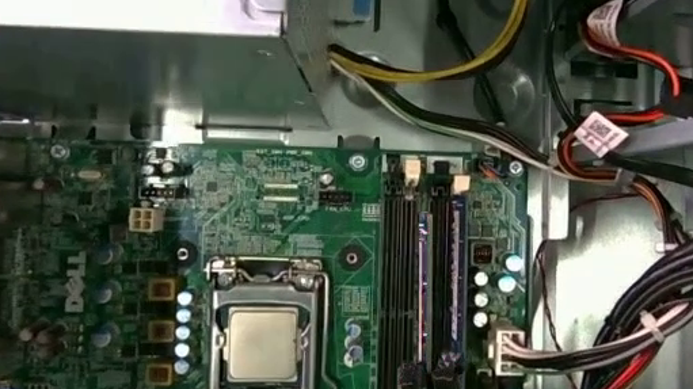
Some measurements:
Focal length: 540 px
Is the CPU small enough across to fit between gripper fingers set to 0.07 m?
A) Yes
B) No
A
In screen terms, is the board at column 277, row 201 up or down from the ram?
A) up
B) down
A
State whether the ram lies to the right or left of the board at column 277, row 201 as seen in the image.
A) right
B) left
A
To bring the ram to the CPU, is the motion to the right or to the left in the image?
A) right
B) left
B
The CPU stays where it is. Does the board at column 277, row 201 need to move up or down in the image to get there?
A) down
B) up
A
